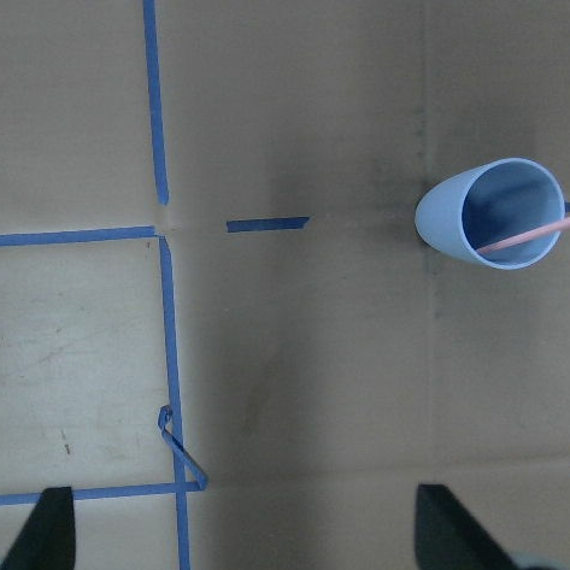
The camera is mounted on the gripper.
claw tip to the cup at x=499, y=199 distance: 397 millimetres
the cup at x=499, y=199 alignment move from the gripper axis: 230 millimetres to the right / 101 millimetres up
